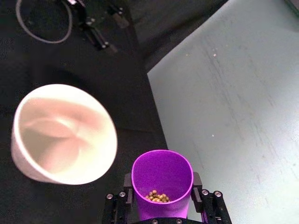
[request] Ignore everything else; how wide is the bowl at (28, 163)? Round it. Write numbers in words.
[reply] Thirteen centimetres.
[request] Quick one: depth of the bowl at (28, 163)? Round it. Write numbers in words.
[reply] Eighteen centimetres.
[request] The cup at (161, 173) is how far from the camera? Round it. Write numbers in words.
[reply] Seventeen centimetres.
